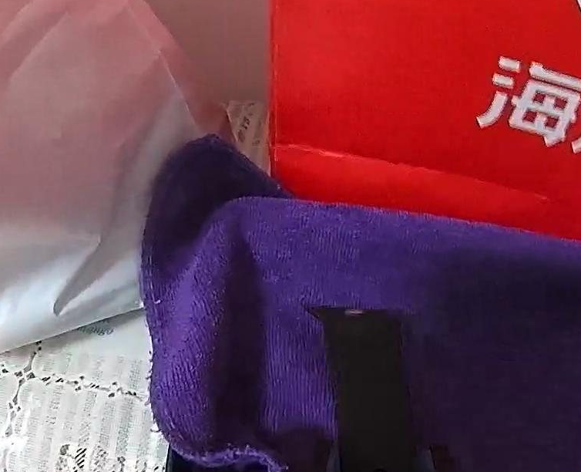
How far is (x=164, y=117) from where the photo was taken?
15.9 cm

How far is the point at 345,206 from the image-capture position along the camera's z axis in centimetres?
16.9

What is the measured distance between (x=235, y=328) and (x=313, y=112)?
74mm

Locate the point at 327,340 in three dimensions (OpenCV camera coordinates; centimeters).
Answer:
(1.1, 3.2, 14.4)

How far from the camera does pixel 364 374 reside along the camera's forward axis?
13.3 cm

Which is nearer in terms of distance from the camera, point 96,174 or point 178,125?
point 96,174

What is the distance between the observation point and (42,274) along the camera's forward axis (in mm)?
140

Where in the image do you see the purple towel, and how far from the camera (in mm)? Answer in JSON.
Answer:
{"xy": [541, 359], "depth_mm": 164}

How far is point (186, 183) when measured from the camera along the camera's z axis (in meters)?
0.166

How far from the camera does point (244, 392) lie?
0.140m

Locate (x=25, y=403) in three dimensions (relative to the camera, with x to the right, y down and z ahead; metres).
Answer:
(-0.106, 0.057, 0.156)

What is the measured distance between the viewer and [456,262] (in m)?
0.165

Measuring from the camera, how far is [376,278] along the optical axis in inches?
6.59

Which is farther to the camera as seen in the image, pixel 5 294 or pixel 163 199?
pixel 163 199

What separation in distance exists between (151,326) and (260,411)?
0.046 m

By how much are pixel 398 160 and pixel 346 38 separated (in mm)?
49

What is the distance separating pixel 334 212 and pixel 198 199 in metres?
0.048
